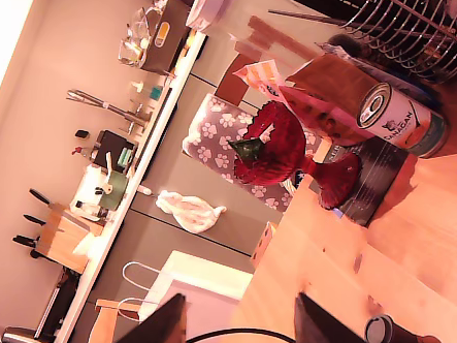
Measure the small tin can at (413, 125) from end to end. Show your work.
Actual size ≈ 9.9 cm
Edge pixels: (363, 100), (444, 141)
Size in the image = √((444 - 363)² + (141 - 100)²) = 91 px
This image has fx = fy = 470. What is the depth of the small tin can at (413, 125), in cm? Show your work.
Depth = focal length · actual size / size in the image = 470 · 9.9 / 91 = 51.1 cm
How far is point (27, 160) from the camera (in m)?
2.231
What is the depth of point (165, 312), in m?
0.116
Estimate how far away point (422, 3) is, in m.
0.501
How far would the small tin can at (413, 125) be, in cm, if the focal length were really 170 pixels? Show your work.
Depth = focal length · actual size / size in the image = 170 · 9.9 / 91 = 18.5 cm
